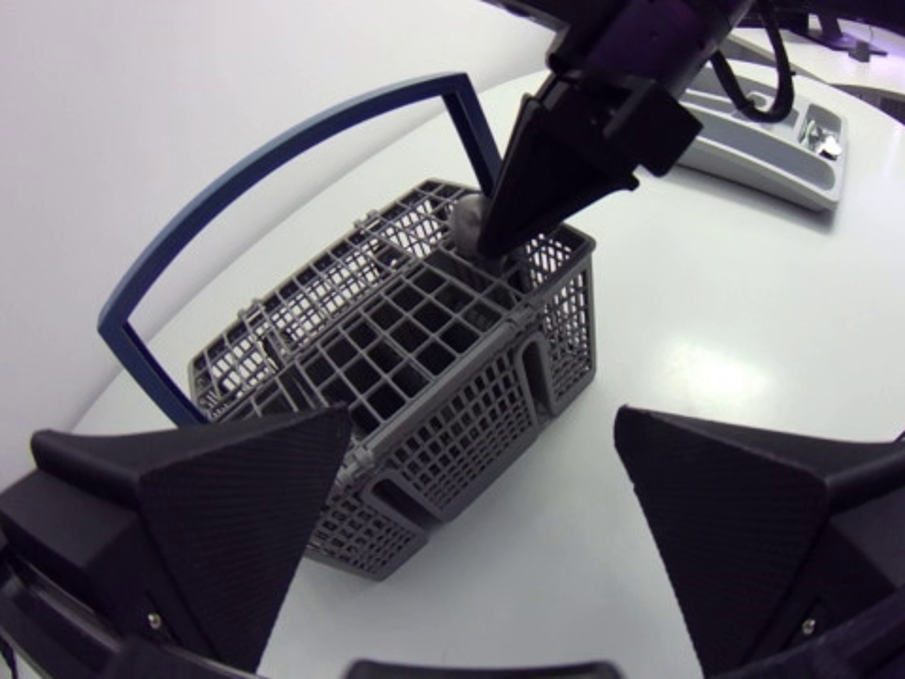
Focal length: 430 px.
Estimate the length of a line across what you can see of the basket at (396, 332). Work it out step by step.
Actual span ≈ 17.8 cm
Edges: (324, 251), (507, 464)
Apparent span = √((507 − 324)² + (464 − 251)²) = 281 px
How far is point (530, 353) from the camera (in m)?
0.223
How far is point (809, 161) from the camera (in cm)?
36.4
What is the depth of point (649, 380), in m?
0.281
